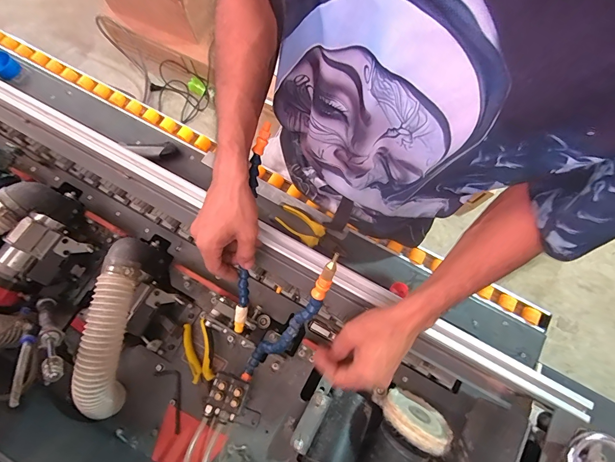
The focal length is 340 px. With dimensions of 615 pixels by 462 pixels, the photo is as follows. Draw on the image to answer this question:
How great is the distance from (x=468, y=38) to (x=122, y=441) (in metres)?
0.689

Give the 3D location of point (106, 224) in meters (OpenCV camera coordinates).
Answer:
(-0.356, -0.011, 0.597)

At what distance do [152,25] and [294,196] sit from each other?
1261 millimetres

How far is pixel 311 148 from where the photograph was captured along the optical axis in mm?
401

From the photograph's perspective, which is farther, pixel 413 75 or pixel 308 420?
pixel 308 420

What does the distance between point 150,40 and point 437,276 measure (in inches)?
65.43

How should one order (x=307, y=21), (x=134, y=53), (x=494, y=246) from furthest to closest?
1. (x=134, y=53)
2. (x=494, y=246)
3. (x=307, y=21)

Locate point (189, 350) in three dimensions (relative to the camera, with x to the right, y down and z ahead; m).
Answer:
(-0.200, 0.203, 0.575)

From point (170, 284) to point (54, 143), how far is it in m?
0.314

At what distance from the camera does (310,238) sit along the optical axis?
625 millimetres

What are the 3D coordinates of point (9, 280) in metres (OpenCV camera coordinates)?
(-0.490, 0.081, 0.553)

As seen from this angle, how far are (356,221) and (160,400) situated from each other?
45.2 centimetres

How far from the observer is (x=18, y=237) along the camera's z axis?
0.554m

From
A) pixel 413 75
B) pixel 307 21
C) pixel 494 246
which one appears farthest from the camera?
pixel 494 246

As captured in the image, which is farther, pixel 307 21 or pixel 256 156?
pixel 256 156

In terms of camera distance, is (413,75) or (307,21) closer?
(413,75)

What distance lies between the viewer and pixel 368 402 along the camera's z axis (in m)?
0.572

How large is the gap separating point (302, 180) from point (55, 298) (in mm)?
479

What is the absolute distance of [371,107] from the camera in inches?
10.77

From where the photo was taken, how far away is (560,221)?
0.307 m

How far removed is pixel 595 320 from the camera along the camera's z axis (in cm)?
136.9

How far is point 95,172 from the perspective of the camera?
59.9cm

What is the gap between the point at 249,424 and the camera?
0.557m
